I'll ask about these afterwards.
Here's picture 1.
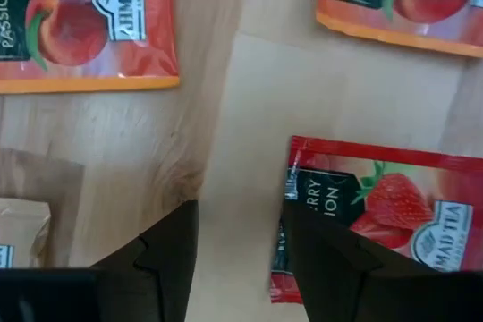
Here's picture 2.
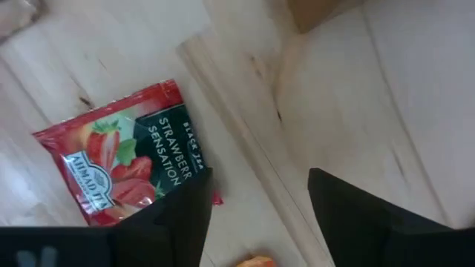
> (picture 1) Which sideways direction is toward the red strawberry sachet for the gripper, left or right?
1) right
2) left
1
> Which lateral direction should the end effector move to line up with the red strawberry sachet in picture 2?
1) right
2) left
2
